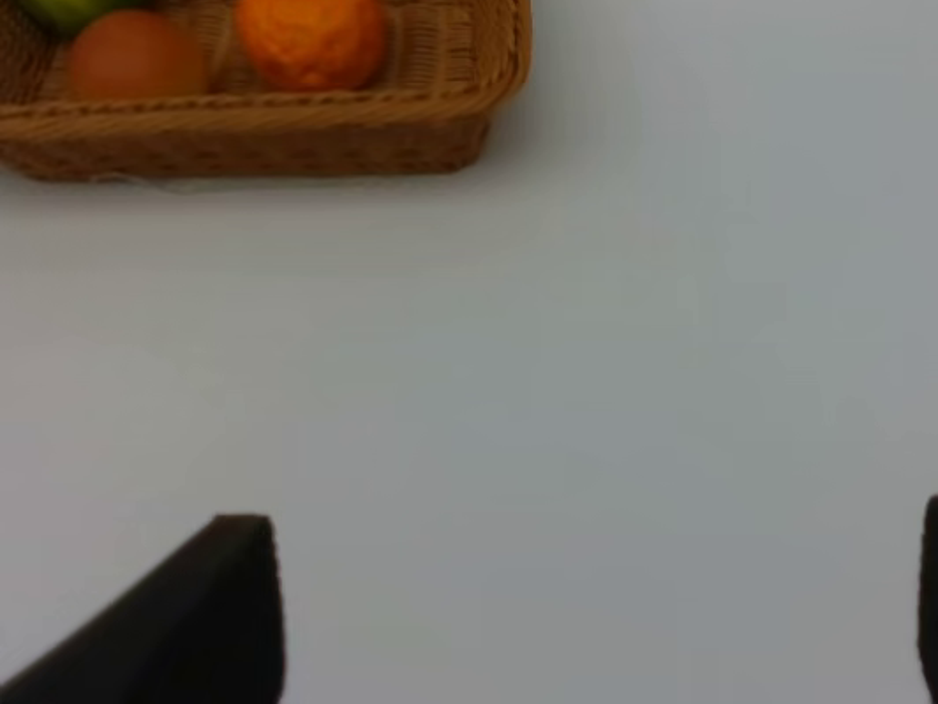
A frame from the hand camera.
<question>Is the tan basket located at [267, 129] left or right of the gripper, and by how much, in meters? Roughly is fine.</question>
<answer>Around 0.13 m to the left.</answer>
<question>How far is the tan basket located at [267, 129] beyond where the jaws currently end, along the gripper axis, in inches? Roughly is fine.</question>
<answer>Approximately 15 in.</answer>
